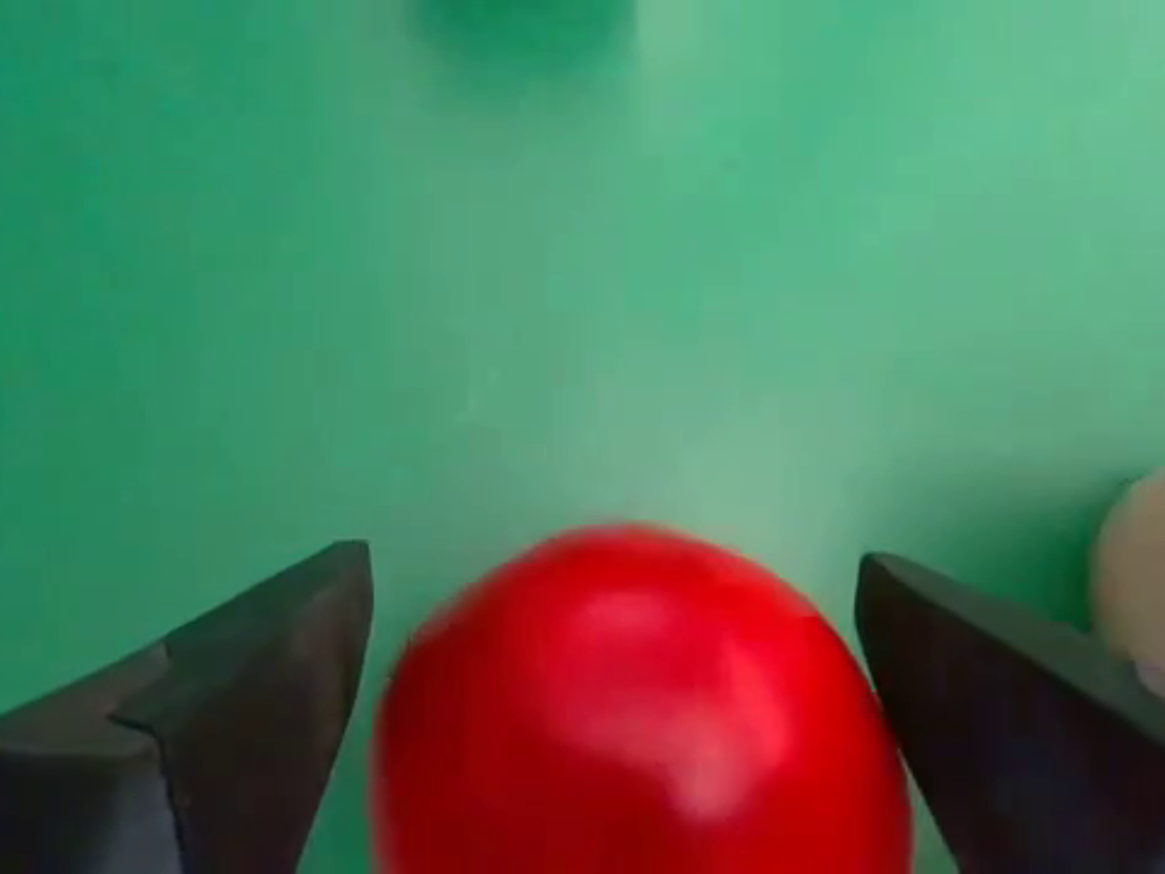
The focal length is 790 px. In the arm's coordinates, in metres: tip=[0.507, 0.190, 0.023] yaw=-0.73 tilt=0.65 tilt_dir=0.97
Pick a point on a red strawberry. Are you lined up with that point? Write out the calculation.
Red strawberry: at (637, 705)
Where the gripper would land if lowered vertically: (624, 577)
Error right in the image ≈ 0.001 m
Error up in the image ≈ -0.016 m
Image right, in the arm's axes = (cos(yaw), sin(yaw)) = (cos(-0.73), sin(-0.73)) = (0.745, -0.667)
Image up, in the arm's axes = (-sin(yaw), cos(yaw)) = (0.667, 0.745)
Move = error right · image right + error up · image up = 0.001 · (0.745, -0.667) + (-0.016) · (0.667, 0.745) = (-0.010, -0.013) m
Target = tip + move = (0.507, 0.190) + (-0.010, -0.013) = (0.497, 0.177) m
Length of the move = √((-0.010)² + (-0.013)²) = 0.016 m
Lined up (within 0.02 m)? 0.016 < 0.02, so yes
